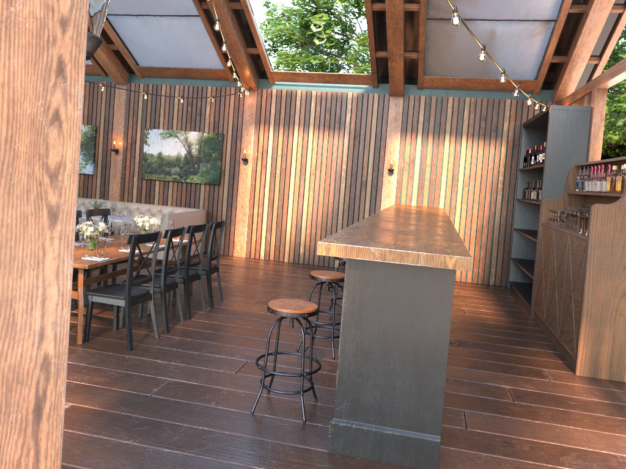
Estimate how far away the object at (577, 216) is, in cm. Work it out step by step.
Edges: (577, 207), (577, 227)
Real size: about 25.5 cm
Size in pixels = 227 - 207 = 20 px
Focal length: about 540 px
Distance from the camera = focal length * real size / size in pixels = 540 * 25.5 / 20 = 688.5 cm
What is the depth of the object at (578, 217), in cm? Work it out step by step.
Edges: (577, 207), (578, 230)
Real size: about 27.8 cm
Size in pixels = sqrt((578 - 577)^2 + (230 - 207)^2) = 23 px
Distance from the camera = focal length * real size / size in pixels = 540 * 27.8 / 23 = 652.7 cm
